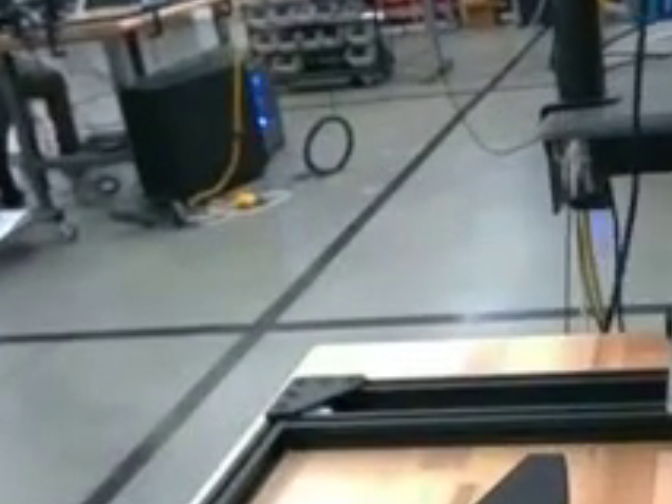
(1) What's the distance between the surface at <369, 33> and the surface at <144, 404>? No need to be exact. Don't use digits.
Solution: three hundred twenty-one centimetres
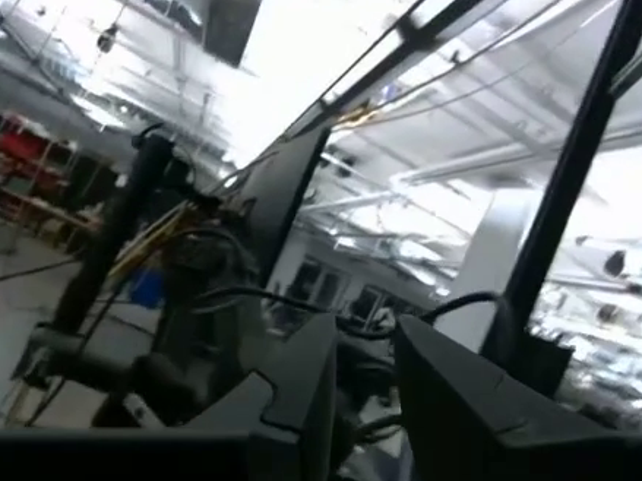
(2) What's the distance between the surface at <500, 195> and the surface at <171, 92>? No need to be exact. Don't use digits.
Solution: three hundred thirty-five centimetres
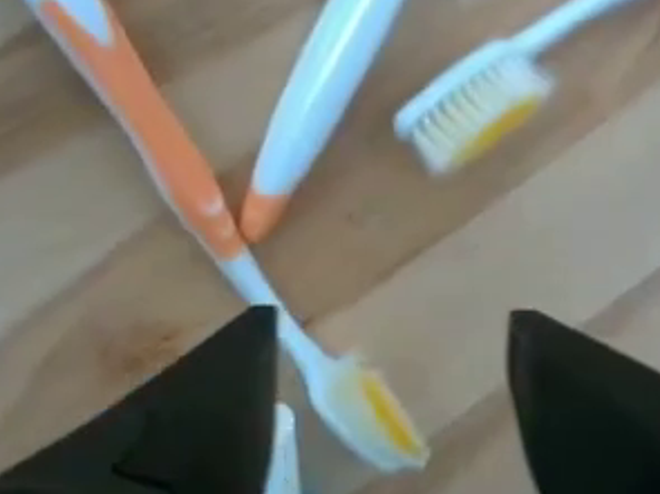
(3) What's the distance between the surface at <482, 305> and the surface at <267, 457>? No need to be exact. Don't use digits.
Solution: nine centimetres
